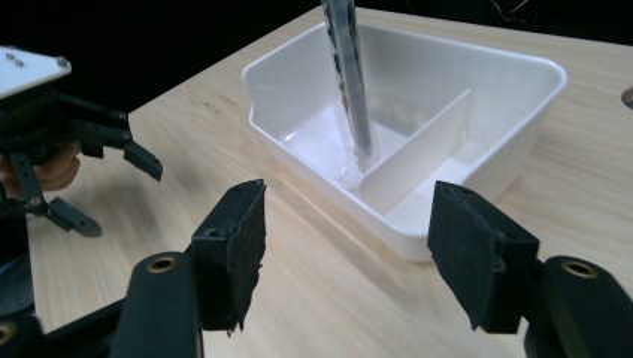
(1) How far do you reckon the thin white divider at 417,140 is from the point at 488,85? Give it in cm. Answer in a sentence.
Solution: The actual distance between the thin white divider at 417,140 and the point at 488,85 is close to 7.2 centimetres.
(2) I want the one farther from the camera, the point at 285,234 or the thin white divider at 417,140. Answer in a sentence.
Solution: Between the point at 285,234 and the thin white divider at 417,140, the greater distance from the camera belongs to the point at 285,234.
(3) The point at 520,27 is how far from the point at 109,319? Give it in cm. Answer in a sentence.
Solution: The estimated distance from the point at 520,27 to the point at 109,319 is 176.7 centimetres.
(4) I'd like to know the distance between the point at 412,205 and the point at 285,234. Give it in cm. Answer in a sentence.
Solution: From the point at 412,205 to the point at 285,234 it is 10.9 centimetres.
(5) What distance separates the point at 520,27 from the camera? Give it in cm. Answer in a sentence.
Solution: From the lens, the point at 520,27 is about 140.0 centimetres away.
